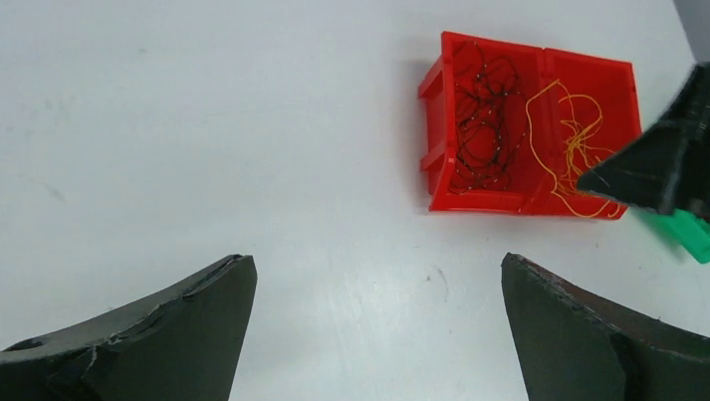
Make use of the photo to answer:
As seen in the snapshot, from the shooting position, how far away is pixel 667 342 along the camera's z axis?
7.0 cm

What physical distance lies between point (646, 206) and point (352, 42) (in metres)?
0.349

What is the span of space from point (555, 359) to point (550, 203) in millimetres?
400

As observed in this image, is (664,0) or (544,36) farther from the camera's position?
(664,0)

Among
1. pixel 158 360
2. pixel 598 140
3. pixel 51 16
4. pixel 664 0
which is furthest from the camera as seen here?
pixel 664 0

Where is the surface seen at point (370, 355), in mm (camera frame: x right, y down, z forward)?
(16, 155, 428)

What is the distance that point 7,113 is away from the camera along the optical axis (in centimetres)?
41.5

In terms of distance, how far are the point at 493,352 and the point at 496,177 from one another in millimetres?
193

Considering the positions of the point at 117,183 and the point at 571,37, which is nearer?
the point at 117,183

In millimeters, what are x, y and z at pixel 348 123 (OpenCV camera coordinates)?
(-7, -83, 477)

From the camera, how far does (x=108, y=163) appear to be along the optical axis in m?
0.421

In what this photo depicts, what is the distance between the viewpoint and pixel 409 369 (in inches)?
17.01

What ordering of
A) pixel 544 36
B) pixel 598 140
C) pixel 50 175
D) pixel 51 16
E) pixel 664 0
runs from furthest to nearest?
pixel 664 0 → pixel 544 36 → pixel 598 140 → pixel 51 16 → pixel 50 175

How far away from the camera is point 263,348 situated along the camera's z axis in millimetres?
411

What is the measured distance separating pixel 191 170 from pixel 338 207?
0.148 meters

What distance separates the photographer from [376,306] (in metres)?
0.440

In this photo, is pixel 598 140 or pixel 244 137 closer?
pixel 244 137

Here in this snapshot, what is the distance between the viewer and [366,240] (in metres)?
0.453

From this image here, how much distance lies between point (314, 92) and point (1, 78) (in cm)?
28.9

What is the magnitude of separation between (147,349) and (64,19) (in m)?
0.482

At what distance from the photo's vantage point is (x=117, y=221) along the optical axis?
16.20 inches

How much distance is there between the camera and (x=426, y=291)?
454 mm

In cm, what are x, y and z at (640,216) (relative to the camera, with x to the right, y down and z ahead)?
(36.8, 2.0, 53.0)
